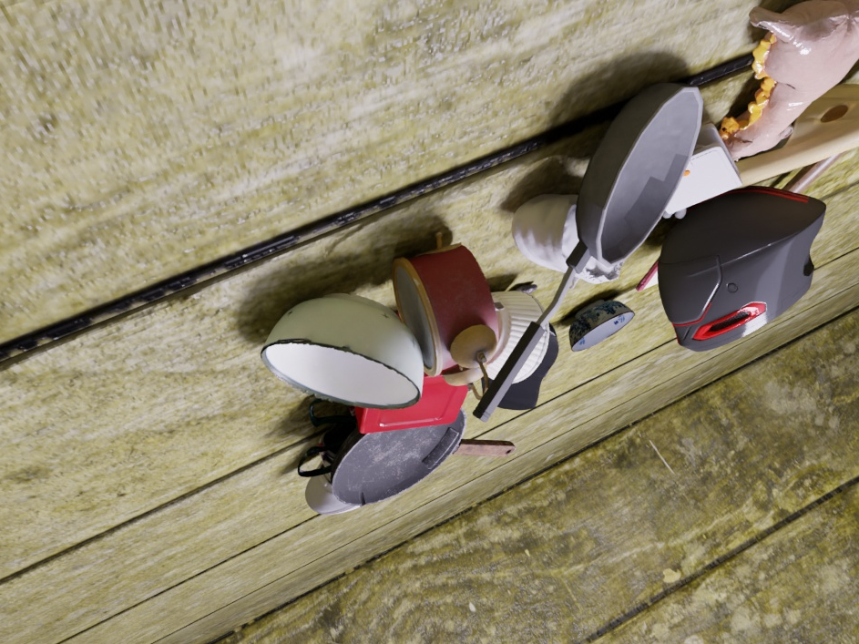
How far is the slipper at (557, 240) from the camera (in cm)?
90.4
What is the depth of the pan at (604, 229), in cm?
76.3
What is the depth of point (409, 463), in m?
1.155
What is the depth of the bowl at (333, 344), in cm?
79.1
